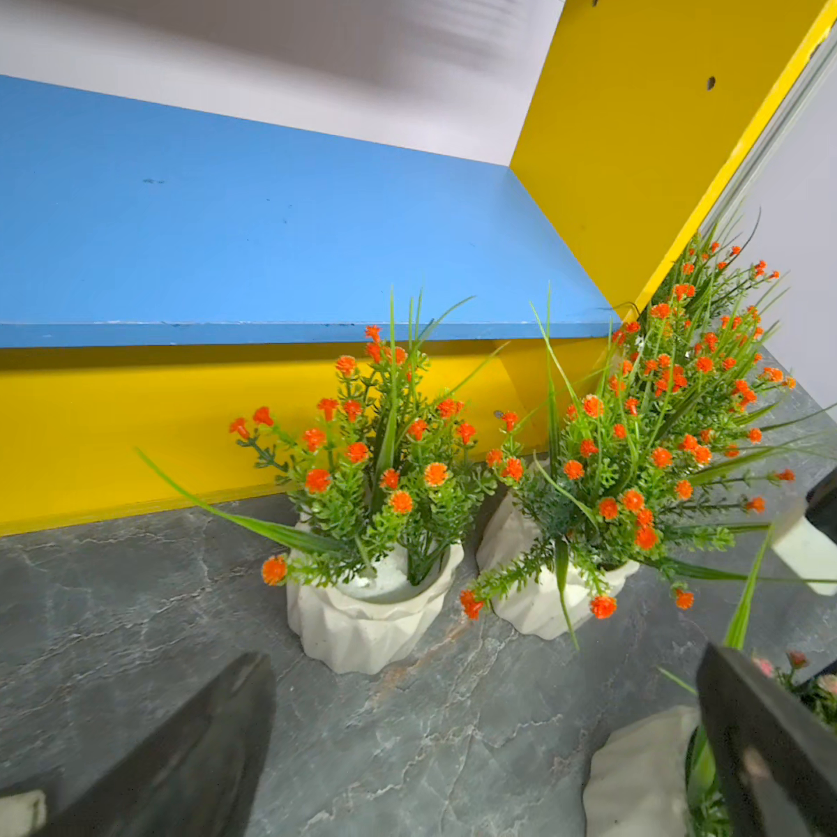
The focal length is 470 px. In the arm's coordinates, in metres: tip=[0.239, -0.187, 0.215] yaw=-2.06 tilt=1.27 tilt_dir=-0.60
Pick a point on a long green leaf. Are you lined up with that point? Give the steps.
Long green leaf: pixel (284, 538)
Spot straight below the gripper: (338, 816)
Gap right in the image: about -0.050 m
Gap up in the image: about 0.065 m
Image right, in the arm's axes = (cos(yaw), sin(yaw)) = (cos(-2.06), sin(-2.06)) = (-0.470, -0.883)
Image up, in the arm's axes = (-sin(yaw), cos(yaw)) = (0.883, -0.470)
Move = gap right * image right + gap up * image up = -0.050 * (-0.470, -0.883) + 0.065 * (0.883, -0.470) = (0.081, 0.014) m
Goal = tip + move = (0.239, -0.187) + (0.081, 0.014) = (0.320, -0.173) m
Distance to move = sqrt(0.081^2 + 0.014^2) = 0.082 m
Lined up (within 0.02 m)? 0.082 >= 0.02, so no
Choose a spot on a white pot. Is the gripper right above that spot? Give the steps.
White pot: pixel (637, 774)
Spot straight below the gripper: (338, 816)
Gap right in the image: about 0.145 m
Gap up in the image: about 0.016 m
Image right, in the arm's axes = (cos(yaw), sin(yaw)) = (cos(-2.06), sin(-2.06)) = (-0.470, -0.883)
Image up, in the arm's axes = (-sin(yaw), cos(yaw)) = (0.883, -0.470)
Move = gap right * image right + gap up * image up = 0.145 * (-0.470, -0.883) + 0.016 * (0.883, -0.470) = (-0.054, -0.136) m
Goal = tip + move = (0.239, -0.187) + (-0.054, -0.136) = (0.185, -0.323) m
Distance to move = sqrt((-0.054)^2 + (-0.136)^2) = 0.146 m
Lined up (within 0.02 m)? 0.146 >= 0.02, so no
